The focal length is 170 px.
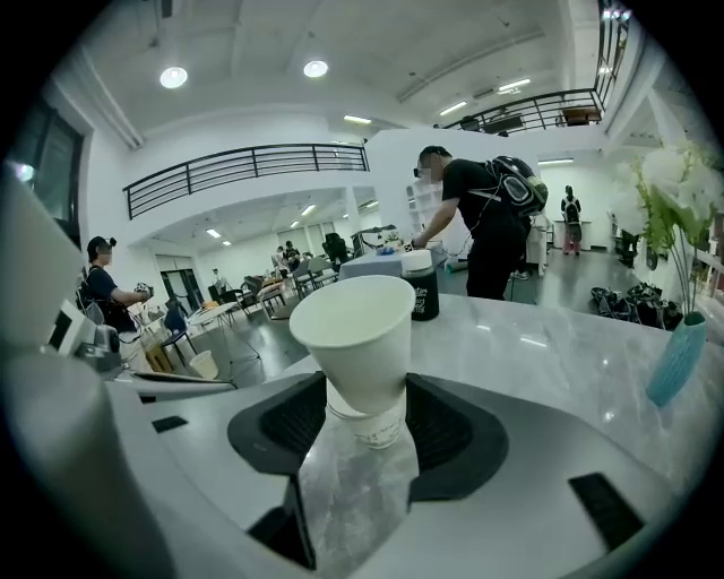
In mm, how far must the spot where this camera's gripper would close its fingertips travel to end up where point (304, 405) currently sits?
42

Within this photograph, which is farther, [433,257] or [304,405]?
[433,257]

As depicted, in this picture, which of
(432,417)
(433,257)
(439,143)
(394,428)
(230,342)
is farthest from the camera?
(439,143)

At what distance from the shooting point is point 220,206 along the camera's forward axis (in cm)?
263.0

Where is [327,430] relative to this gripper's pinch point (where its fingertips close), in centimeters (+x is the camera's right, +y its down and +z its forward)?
(-4.4, 12.9, 7.9)

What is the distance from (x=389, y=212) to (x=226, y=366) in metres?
4.514

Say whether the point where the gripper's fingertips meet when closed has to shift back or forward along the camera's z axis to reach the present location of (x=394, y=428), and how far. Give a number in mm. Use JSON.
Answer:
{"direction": "forward", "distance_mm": 36}

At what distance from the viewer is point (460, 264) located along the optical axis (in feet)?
9.988

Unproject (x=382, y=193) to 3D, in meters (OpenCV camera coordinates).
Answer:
(0.447, -2.583, 4.120)

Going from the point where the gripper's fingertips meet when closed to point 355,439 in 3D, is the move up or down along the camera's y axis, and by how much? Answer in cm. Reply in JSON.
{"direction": "down", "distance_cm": 12.6}

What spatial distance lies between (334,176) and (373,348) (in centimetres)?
482.5

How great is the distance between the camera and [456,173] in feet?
2.289

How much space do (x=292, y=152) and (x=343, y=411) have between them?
482.5 centimetres

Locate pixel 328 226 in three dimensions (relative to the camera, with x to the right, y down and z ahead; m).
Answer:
(-1.182, -2.075, 5.157)

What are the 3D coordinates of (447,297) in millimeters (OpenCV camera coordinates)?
(236, 17, 468)

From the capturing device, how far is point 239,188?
2755 millimetres

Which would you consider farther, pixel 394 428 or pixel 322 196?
pixel 322 196

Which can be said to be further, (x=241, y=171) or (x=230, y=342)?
(x=241, y=171)

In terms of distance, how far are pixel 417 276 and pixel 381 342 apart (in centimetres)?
31.2

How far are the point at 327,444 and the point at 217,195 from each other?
14.404ft

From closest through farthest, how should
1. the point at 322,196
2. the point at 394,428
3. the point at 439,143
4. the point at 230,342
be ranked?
the point at 394,428 → the point at 230,342 → the point at 439,143 → the point at 322,196

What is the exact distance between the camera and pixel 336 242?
347.3cm

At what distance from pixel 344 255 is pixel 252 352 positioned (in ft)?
8.189

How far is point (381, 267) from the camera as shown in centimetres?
120.9

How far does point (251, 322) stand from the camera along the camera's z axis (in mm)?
2865

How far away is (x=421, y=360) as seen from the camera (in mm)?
274

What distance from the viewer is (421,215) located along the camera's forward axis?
11.380 feet
